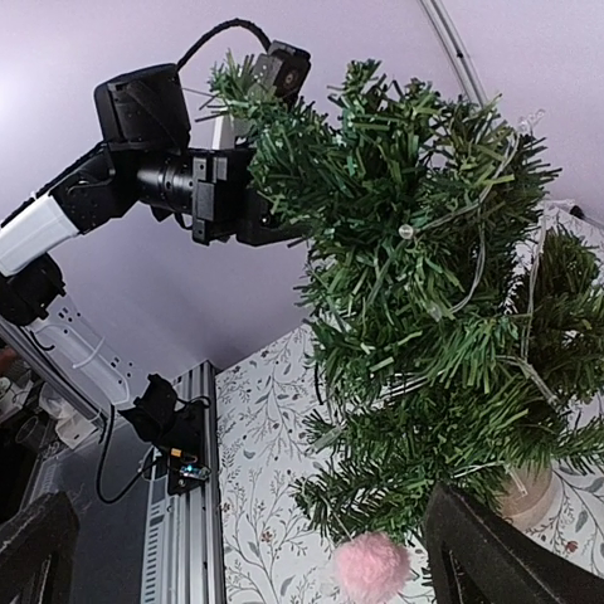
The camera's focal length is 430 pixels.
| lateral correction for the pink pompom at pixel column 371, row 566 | Right: 3.3 inches. |
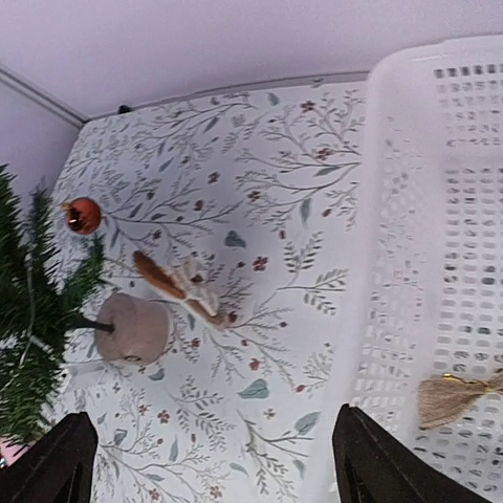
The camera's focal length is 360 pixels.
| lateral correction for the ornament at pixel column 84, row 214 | Left: 5.9 inches. |
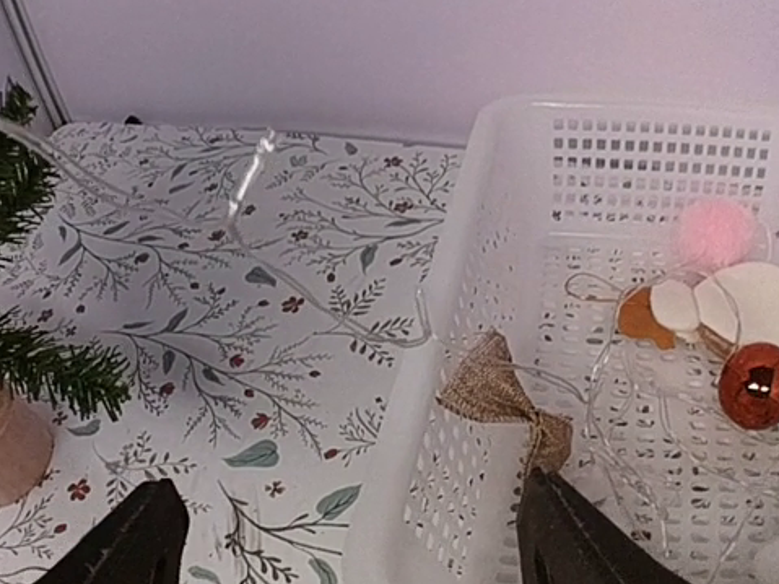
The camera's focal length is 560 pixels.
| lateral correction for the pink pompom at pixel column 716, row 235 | Right: 9.7 inches. |
